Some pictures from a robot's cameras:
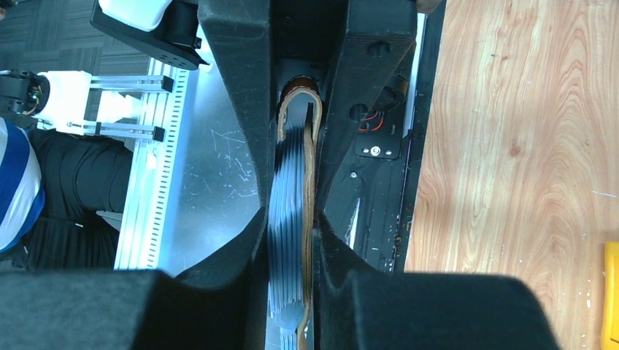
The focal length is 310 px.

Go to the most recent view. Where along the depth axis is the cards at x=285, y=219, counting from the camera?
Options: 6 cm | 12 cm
12 cm

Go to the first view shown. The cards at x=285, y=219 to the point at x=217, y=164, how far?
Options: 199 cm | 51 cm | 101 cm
51 cm

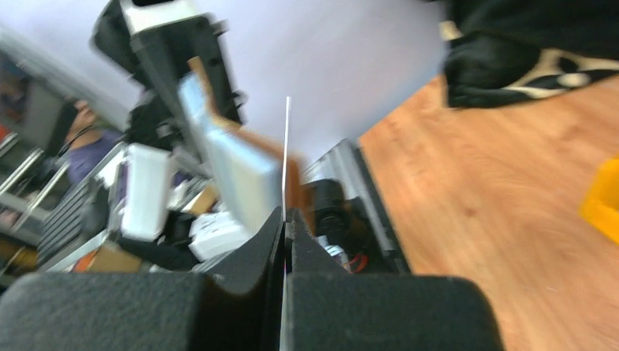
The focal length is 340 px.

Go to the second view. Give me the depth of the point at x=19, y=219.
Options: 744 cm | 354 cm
354 cm

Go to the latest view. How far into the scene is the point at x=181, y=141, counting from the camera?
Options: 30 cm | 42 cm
30 cm

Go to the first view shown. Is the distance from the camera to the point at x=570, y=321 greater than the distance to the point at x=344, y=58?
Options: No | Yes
Yes

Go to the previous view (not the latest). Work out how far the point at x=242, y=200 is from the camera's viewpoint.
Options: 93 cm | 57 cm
57 cm

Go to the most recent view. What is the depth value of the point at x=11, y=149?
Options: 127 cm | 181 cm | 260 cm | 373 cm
373 cm

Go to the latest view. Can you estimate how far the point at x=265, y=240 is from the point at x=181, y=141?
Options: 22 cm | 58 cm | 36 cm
22 cm

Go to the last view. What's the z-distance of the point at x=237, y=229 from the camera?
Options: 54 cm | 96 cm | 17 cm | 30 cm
54 cm

